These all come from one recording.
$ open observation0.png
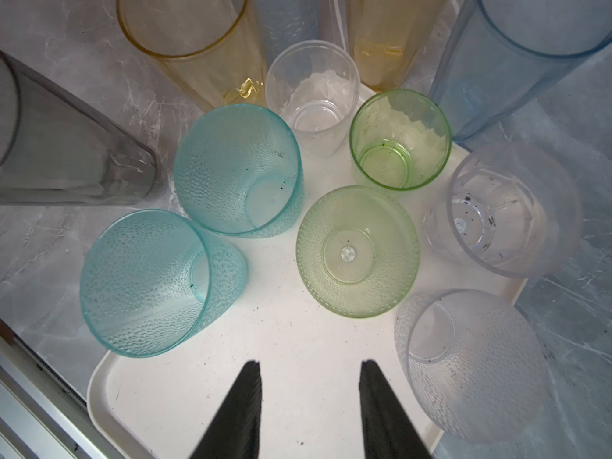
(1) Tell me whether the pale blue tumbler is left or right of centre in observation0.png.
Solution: Right.
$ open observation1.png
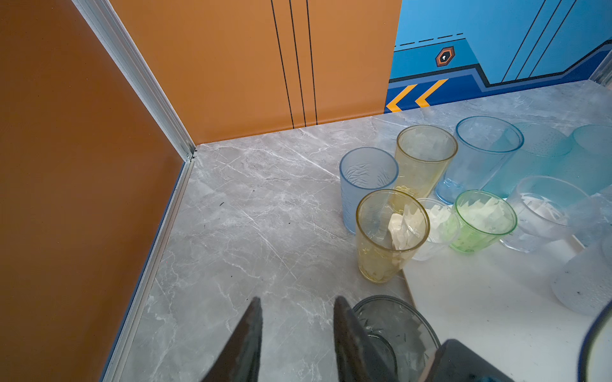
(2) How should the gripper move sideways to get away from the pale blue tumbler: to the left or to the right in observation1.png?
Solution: Left.
